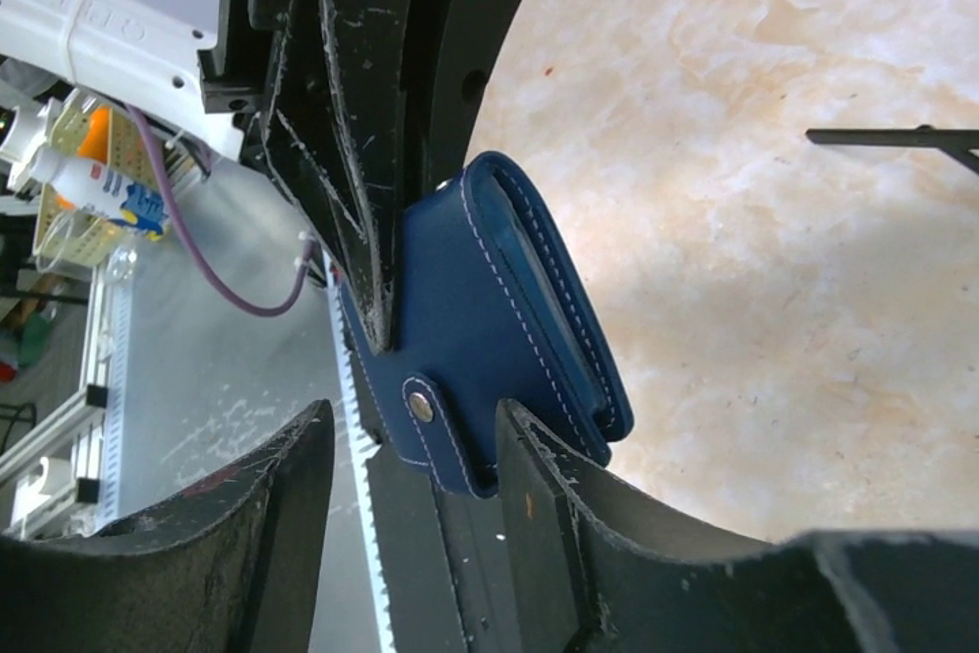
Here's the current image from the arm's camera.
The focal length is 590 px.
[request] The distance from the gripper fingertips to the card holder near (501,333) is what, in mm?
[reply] 30
